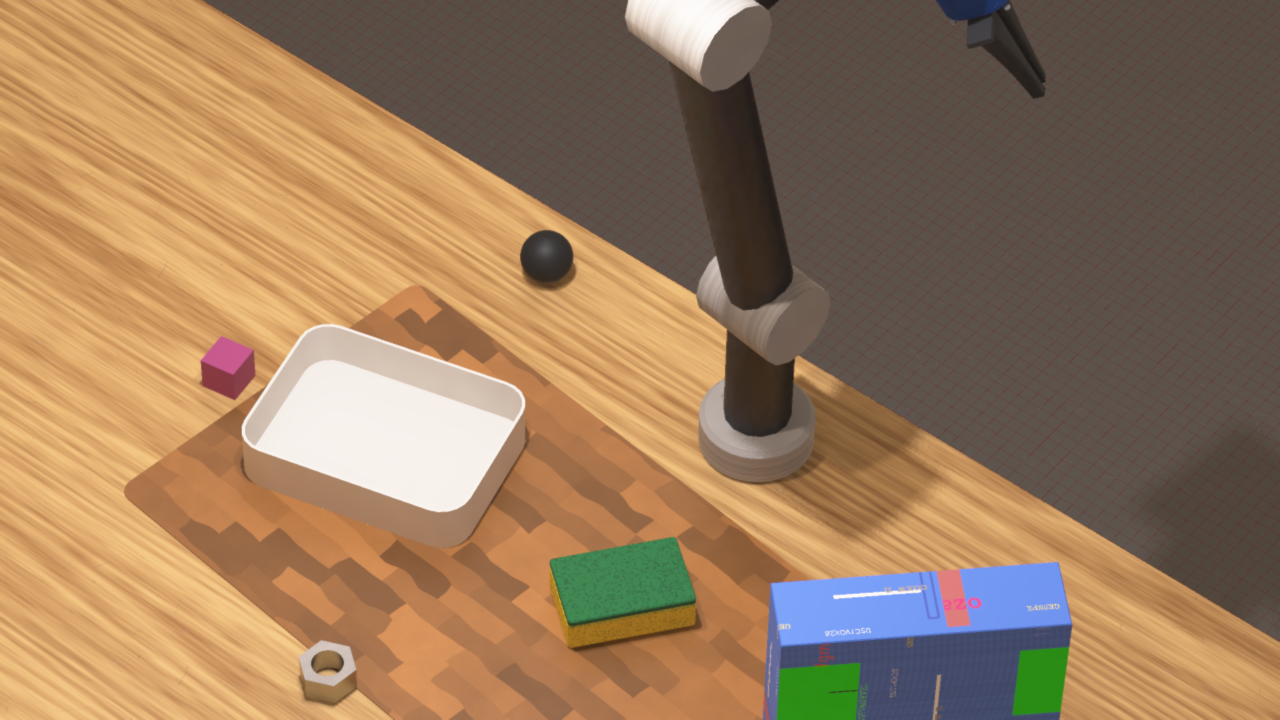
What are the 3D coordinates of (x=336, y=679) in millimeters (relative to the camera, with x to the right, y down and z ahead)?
(-223, 235, 3345)

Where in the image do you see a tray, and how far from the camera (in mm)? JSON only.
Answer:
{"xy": [384, 435], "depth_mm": 3529}

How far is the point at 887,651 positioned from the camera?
3052 millimetres

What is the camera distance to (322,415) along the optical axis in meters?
3.542

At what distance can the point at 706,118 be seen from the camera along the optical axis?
125.29 inches

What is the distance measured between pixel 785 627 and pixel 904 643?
8.0 centimetres

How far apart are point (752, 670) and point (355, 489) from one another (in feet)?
1.094

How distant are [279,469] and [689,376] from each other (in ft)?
1.116

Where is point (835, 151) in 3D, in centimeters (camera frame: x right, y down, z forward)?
(20.4, -21.8, 475.4)

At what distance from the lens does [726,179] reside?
127.64 inches

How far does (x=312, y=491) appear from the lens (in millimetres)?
3473

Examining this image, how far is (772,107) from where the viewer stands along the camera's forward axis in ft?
15.738

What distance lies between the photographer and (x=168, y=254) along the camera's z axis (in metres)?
3.662

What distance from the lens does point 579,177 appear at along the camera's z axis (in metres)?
4.723

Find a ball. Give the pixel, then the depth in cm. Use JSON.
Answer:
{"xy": [546, 256], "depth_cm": 361.6}

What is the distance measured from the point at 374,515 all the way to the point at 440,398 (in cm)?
13.7

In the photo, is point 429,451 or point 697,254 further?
point 697,254

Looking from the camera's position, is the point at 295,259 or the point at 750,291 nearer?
the point at 750,291

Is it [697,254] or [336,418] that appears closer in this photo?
[336,418]
